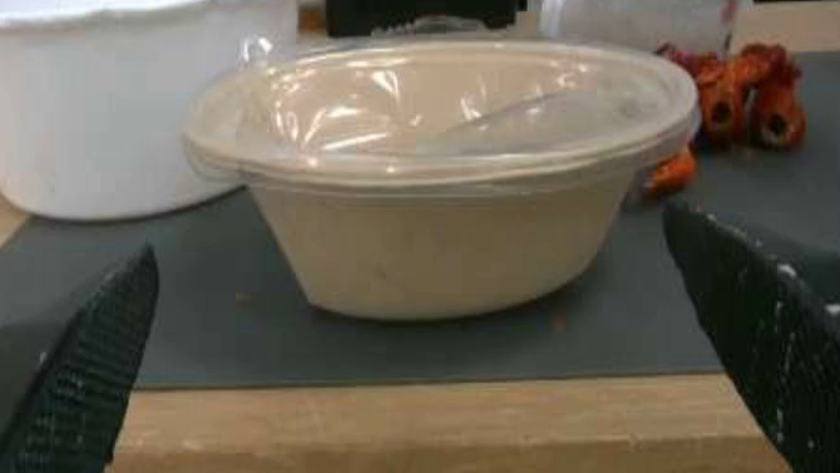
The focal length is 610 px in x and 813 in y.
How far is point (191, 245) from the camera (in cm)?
30.9
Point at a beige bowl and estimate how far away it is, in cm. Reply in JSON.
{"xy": [444, 231], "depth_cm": 20.7}
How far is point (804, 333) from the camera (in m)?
0.083
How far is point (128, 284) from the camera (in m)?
0.103
